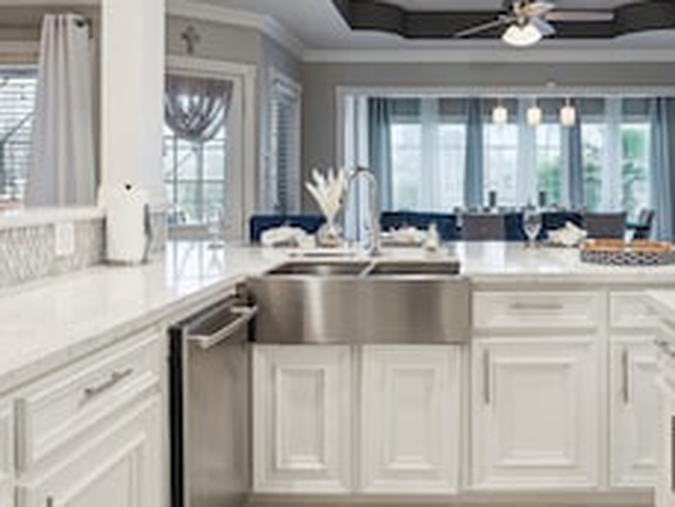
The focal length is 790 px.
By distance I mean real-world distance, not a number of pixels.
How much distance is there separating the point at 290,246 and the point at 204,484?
60.5 inches

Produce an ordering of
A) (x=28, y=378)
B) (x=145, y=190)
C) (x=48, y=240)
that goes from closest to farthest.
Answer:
(x=28, y=378) < (x=48, y=240) < (x=145, y=190)

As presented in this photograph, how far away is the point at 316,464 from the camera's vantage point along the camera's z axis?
2916 millimetres

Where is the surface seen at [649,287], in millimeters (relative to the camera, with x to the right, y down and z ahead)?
(1100, 116, 2681)

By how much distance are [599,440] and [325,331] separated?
1.04 m

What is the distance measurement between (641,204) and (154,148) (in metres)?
7.18

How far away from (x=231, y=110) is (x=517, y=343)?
336cm

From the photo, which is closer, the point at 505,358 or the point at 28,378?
the point at 28,378

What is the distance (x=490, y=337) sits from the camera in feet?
9.19

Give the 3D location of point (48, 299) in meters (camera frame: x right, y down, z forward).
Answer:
(-0.73, 0.11, 2.22)

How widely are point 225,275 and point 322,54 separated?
15.8 feet

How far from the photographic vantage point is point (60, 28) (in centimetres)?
500

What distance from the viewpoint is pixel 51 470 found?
160 cm

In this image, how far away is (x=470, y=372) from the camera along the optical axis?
2.82 m

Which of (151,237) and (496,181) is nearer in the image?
(151,237)

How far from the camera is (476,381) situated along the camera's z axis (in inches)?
111

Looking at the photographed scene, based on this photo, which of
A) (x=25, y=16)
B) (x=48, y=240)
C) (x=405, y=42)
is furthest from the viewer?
(x=405, y=42)

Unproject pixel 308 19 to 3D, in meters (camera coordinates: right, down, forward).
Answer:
(-0.19, -1.70, 5.65)

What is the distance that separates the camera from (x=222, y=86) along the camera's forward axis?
554 centimetres

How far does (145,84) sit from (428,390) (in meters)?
1.67

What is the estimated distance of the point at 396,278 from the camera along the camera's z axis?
110 inches

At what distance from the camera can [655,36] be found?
237 inches

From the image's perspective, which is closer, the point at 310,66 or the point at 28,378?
the point at 28,378
